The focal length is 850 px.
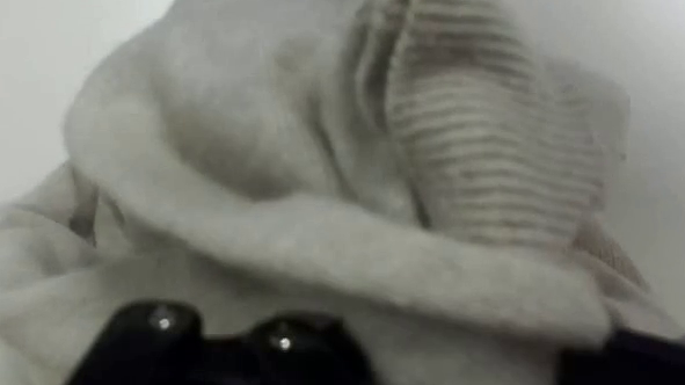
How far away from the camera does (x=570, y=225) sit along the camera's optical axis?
0.135 m

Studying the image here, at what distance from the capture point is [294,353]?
0.120 metres

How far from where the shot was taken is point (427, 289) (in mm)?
123

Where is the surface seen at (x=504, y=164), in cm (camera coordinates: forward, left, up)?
(13.1, -2.4, 0.4)

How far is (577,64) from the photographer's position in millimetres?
439

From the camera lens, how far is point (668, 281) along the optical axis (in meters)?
0.424

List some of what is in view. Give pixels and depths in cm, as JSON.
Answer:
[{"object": "sweater", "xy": [279, 231], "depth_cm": 13.2}]

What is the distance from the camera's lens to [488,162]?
0.428 ft

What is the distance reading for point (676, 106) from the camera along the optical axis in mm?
445

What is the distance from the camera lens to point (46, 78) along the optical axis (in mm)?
413

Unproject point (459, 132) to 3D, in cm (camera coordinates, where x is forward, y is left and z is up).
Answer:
(13.2, -1.8, 0.9)

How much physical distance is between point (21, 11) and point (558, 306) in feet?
1.207
